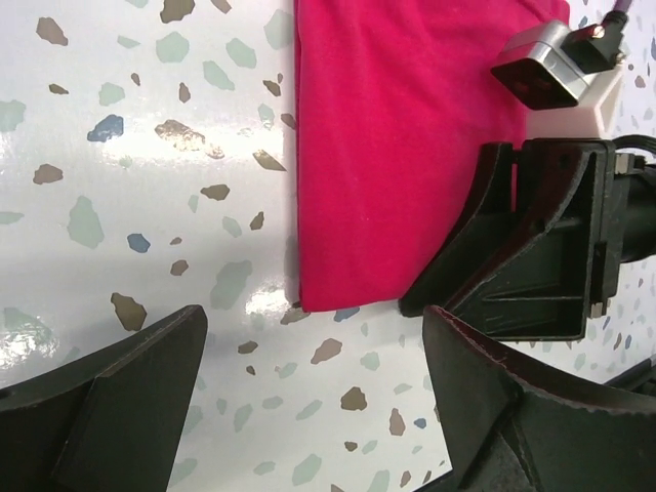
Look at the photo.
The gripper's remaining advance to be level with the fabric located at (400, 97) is 13.9 cm.
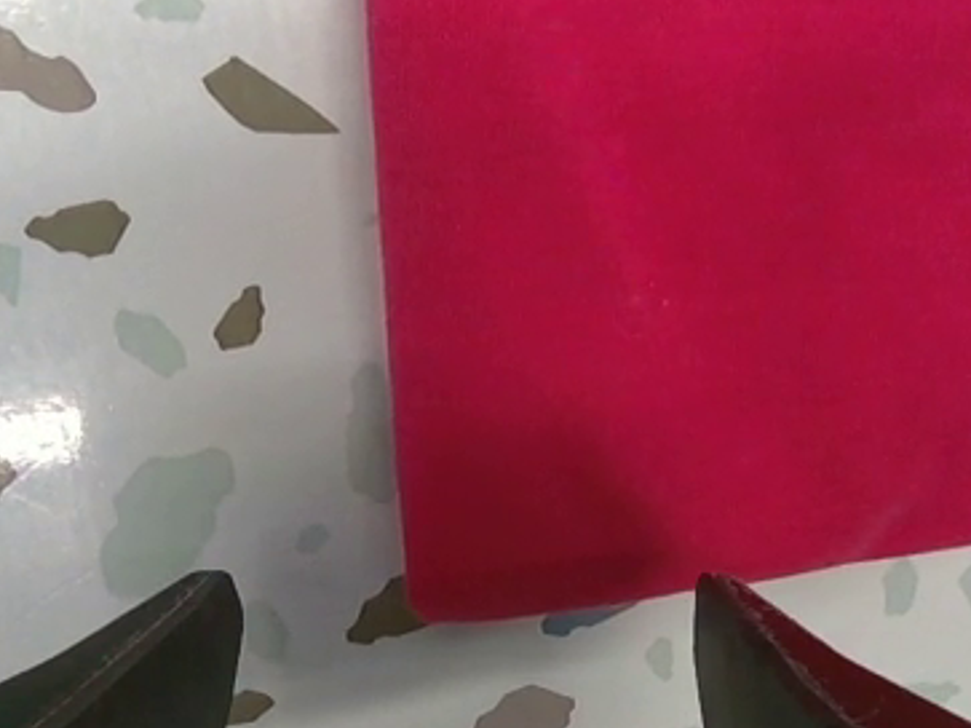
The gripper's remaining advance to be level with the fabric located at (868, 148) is 5.5 cm.
